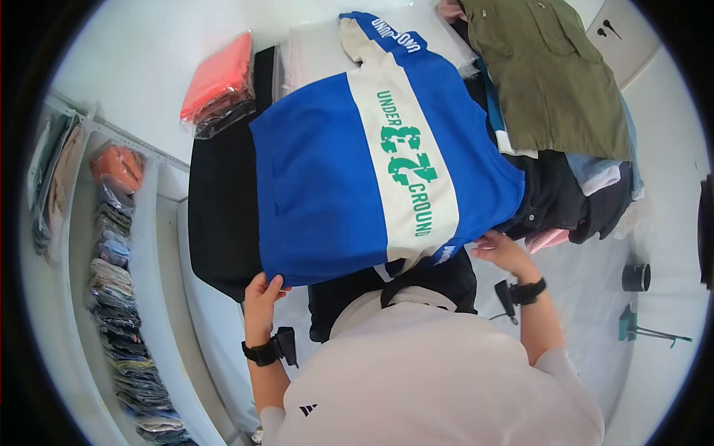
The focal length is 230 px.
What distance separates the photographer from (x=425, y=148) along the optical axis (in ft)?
1.196

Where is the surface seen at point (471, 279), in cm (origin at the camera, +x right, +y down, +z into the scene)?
(25.5, 12.0, 52.5)

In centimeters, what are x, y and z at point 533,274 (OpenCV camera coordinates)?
(28.8, 7.5, 32.0)

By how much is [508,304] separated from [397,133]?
379 millimetres

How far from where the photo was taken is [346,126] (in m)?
0.373

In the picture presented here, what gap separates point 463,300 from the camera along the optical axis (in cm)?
46.9

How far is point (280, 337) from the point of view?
0.341m

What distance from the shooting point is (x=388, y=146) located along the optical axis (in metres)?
0.364

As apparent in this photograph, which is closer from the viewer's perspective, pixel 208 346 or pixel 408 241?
pixel 408 241

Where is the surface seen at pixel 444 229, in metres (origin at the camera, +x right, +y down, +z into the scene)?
(0.128, -0.004, 0.375)

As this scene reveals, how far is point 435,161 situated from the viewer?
360 millimetres

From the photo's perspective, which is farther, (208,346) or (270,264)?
(208,346)

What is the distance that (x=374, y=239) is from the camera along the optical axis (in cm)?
37.0

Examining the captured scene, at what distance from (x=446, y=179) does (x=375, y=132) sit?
145 millimetres

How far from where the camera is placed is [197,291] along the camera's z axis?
910 mm

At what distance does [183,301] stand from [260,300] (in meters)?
1.150

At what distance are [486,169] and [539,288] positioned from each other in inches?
8.84

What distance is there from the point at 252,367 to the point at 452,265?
0.475m

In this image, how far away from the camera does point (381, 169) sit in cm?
36.3

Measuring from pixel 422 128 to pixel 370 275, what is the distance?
404mm
